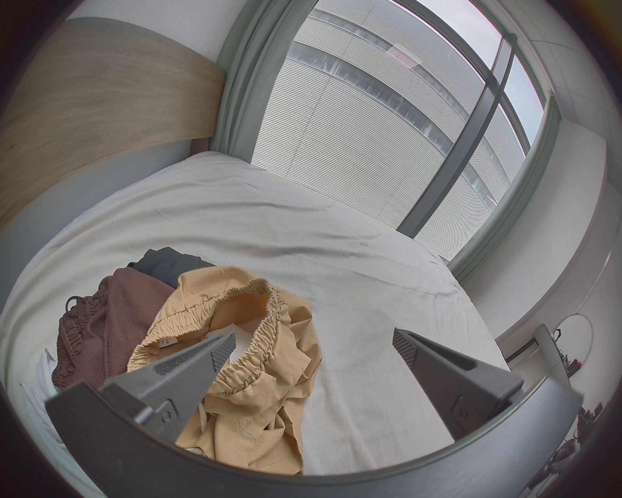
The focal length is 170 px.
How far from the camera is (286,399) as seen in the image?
18.0 cm

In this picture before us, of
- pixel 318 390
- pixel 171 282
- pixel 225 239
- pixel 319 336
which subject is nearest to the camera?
pixel 171 282

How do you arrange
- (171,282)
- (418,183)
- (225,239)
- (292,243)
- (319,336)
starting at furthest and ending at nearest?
1. (418,183)
2. (292,243)
3. (225,239)
4. (319,336)
5. (171,282)

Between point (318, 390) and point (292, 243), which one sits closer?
point (318, 390)

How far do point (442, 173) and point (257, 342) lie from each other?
160.5cm

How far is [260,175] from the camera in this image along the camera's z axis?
0.815 metres

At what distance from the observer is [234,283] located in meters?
0.202

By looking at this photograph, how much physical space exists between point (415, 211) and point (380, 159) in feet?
1.812

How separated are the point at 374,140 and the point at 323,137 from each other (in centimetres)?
35.3

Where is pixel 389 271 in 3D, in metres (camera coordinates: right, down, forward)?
(0.308, 0.089, 0.620)

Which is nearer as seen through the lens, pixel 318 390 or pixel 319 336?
pixel 318 390

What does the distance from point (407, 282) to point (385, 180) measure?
853 mm

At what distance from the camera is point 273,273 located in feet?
1.207

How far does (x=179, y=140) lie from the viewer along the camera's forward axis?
0.531m

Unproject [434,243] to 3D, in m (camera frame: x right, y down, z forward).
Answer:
(1.193, -0.047, 1.385)

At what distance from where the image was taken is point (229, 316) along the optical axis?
17.7 cm

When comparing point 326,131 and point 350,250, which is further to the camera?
point 326,131

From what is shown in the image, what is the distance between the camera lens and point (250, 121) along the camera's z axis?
76.5cm

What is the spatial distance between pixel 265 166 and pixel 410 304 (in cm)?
111.8

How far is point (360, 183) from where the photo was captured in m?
1.158

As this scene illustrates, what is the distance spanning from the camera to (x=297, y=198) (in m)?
0.779

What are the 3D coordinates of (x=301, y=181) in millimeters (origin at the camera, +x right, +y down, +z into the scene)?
(-64, -469, 1121)
